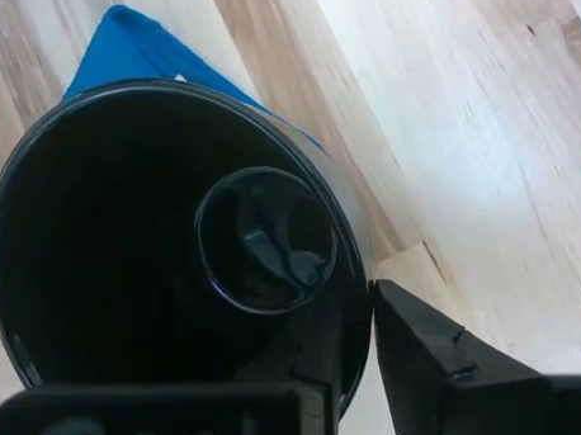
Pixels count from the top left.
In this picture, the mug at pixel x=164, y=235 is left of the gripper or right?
Left.
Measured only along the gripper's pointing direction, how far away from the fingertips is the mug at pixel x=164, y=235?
Roughly 0.06 m.
